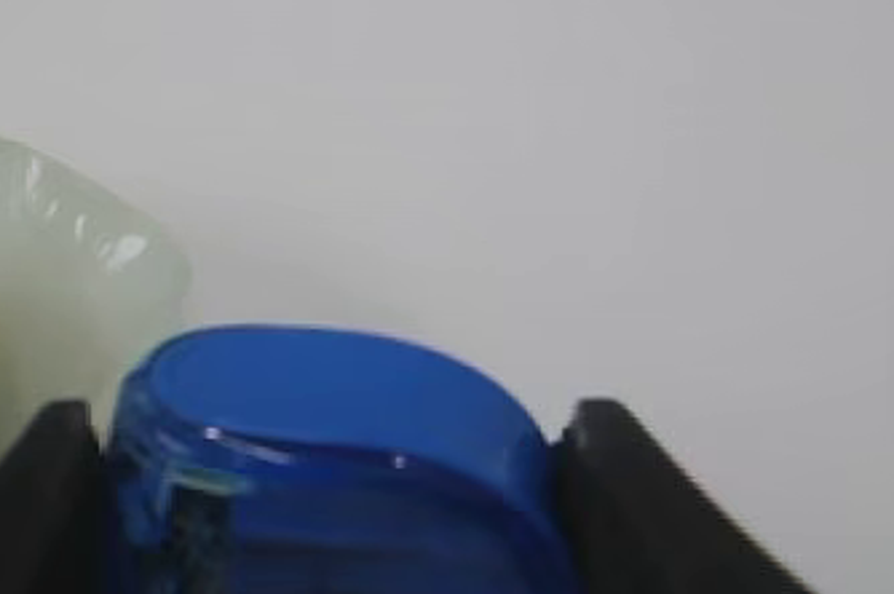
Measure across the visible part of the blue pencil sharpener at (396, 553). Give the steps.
True span ≈ 3.6 cm
Edges: (108, 553), (568, 553)
Apparent span = 568 − 108 = 460 px
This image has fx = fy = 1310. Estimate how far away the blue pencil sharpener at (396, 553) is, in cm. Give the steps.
Distance from the camera = focal length × true span ÷ apparent span = 1310 × 3.6 ÷ 460 = 10.3 cm
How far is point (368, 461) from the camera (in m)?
0.100
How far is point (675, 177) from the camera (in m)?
0.405
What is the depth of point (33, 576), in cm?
8.6
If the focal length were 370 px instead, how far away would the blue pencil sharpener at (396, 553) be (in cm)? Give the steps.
Distance from the camera = focal length × true span ÷ apparent span = 370 × 3.6 ÷ 460 = 2.9 cm
